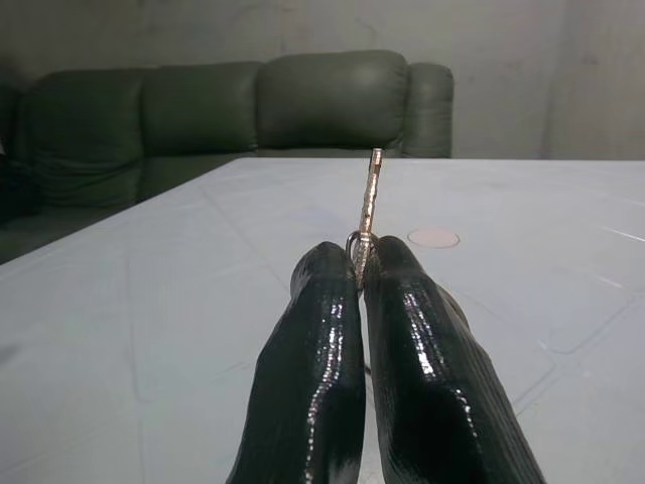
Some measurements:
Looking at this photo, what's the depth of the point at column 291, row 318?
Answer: 0.071 m.
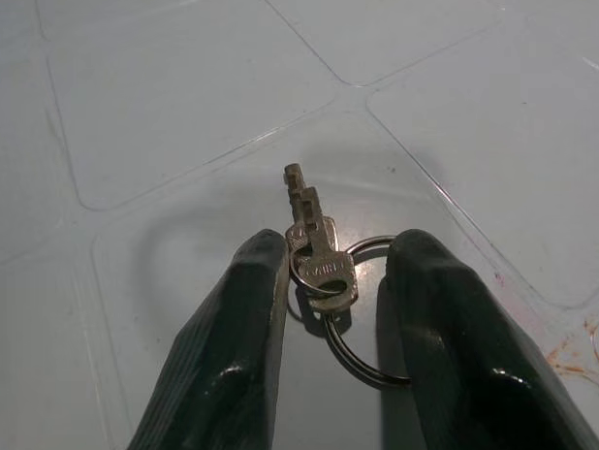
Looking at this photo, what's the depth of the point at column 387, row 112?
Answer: 0.151 m.
